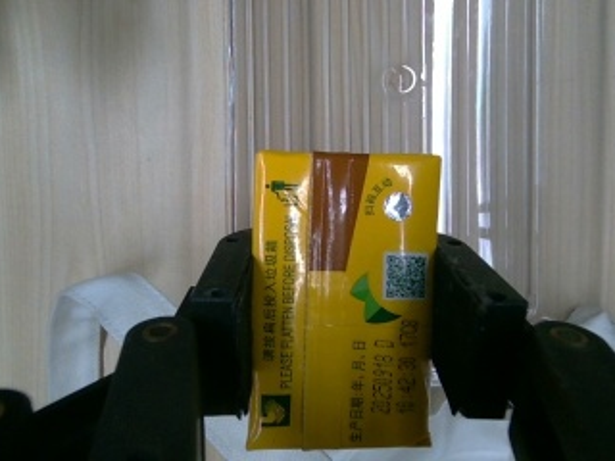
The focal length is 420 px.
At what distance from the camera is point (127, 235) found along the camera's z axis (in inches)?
8.34

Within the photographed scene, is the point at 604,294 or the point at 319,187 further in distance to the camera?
the point at 604,294

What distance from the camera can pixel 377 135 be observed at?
215 millimetres

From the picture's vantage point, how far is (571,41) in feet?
0.715

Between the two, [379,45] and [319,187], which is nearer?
[319,187]

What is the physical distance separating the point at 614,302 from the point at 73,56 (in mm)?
310

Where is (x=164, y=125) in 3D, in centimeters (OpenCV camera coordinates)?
(-7.3, -5.3, 21.1)

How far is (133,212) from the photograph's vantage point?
0.212m

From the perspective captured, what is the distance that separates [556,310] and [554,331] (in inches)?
7.18

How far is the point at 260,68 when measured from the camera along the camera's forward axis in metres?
0.212

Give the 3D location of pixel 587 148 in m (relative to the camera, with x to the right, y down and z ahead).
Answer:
(0.146, -0.043, 0.220)

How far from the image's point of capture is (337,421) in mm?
82

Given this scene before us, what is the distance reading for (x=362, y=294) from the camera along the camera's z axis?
82 mm

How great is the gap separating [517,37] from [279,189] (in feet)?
0.652

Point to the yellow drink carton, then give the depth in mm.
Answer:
(343, 296), 82 mm

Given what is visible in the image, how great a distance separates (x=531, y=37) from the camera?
8.53 inches

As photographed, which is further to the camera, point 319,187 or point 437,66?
point 437,66

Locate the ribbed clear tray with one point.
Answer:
(506, 145)

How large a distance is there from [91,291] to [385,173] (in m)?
0.137
